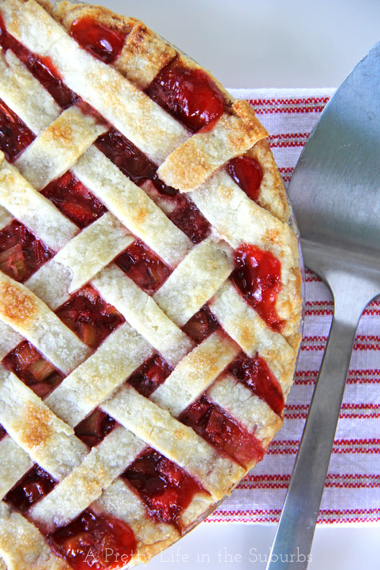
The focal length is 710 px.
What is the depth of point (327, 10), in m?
0.362
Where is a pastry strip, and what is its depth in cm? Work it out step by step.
Location: (255, 234)
Edge pixels: (211, 178), (301, 303)
Span in the image = sqrt((301 - 211)^2 + (303 - 178)^2) = 154 px
Real span ≈ 6.3 cm
Depth = focal length * real span / span in the image = 710 * 6.3 / 154 = 29.0 cm
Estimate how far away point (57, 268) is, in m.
0.284
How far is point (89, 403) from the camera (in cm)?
27.9
